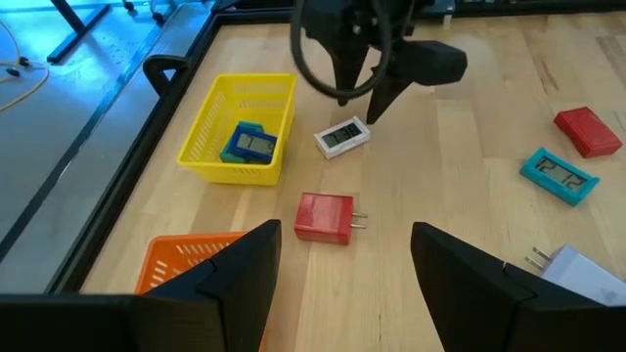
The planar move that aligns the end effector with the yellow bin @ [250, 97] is 102 mm to the left and 12 mm up.
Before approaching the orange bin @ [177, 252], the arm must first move 144 mm to the left and 115 mm down.
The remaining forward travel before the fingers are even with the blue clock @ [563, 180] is 212 mm.
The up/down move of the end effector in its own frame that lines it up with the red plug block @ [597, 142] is 24 mm down.
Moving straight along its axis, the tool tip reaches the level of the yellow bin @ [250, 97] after 357 mm.
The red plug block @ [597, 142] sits 386 mm from the gripper's fingertips.
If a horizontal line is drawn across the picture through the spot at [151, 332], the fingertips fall above it.
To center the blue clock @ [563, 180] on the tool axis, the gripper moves 249 mm to the right and 57 mm down.
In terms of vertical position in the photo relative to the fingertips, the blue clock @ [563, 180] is further up.
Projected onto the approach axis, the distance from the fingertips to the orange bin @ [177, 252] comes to 164 mm.
